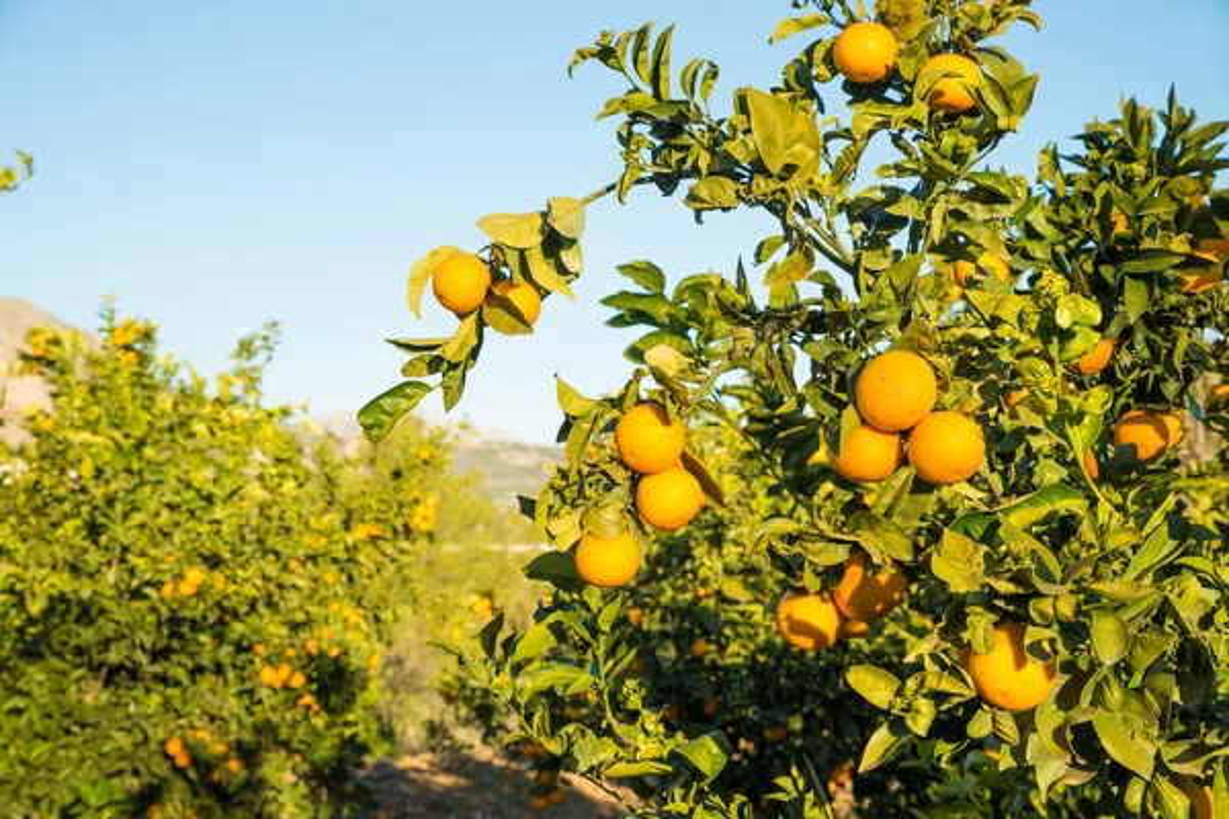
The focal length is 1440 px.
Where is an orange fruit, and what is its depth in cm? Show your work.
Position in the image: (1010, 672)
Endpoints: (990, 650), (1037, 705)
Span in pixels = sqrt((1037 - 990)^2 + (705 - 650)^2) = 72 px
Physical span ≈ 6.2 cm
Distance = focal length * physical span / span in pixels = 1440 * 6.2 / 72 = 124.0 cm
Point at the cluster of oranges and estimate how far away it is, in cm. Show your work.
Position in the image: (652, 492)
Endpoints: (607, 586), (672, 418)
Span in pixels = sqrt((672 - 607)^2 + (586 - 418)^2) = 180 px
Physical span ≈ 17.0 cm
Distance = focal length * physical span / span in pixels = 1440 * 17.0 / 180 = 136.0 cm
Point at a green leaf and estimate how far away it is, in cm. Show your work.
Position in the image: (783, 134)
Endpoints: (748, 87), (810, 177)
Span in pixels = sqrt((810 - 748)^2 + (177 - 87)^2) = 109 px
Physical span ≈ 10.0 cm
Distance = focal length * physical span / span in pixels = 1440 * 10.0 / 109 = 132.1 cm
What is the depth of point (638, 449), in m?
1.330
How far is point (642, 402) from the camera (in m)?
1.374
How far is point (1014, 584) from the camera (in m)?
1.220
